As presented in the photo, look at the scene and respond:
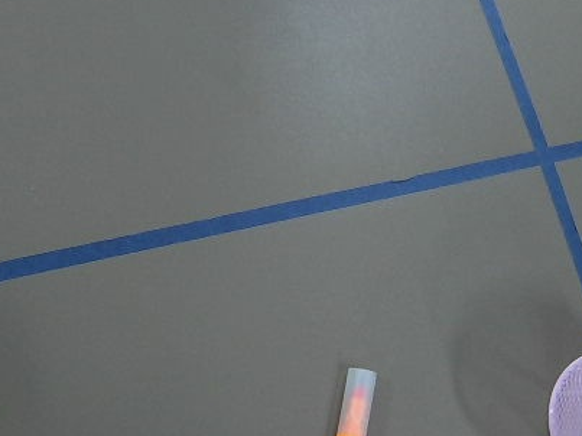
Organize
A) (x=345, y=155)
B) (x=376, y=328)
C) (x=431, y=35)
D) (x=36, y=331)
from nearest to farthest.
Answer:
(x=36, y=331) → (x=376, y=328) → (x=345, y=155) → (x=431, y=35)

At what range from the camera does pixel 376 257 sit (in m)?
0.388

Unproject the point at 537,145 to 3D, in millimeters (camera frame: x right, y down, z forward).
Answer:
(155, -46, 428)

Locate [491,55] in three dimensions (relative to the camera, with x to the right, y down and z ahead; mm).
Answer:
(129, -104, 438)

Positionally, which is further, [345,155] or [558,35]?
[558,35]

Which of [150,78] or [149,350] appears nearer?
[149,350]

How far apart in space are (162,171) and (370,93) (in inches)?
5.36

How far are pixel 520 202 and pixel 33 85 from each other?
0.966 ft

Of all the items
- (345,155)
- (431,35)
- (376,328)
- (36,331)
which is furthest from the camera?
(431,35)

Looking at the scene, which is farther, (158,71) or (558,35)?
(558,35)

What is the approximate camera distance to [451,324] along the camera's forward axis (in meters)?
0.386

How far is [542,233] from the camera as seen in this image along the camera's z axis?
413 mm

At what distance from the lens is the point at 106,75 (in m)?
0.385

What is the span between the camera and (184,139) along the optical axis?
0.385 meters

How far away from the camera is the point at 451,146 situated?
41.6 centimetres

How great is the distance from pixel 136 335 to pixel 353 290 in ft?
0.402

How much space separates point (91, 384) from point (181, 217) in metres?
0.101

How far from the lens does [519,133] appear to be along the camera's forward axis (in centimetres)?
42.8

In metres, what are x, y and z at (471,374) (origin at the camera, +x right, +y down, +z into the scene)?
(0.103, 0.089, 0.380)

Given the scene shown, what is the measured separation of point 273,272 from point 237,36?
14.5 cm

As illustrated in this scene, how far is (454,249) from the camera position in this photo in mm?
399

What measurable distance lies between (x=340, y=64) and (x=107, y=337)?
21.2 cm

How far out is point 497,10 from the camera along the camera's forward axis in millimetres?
448
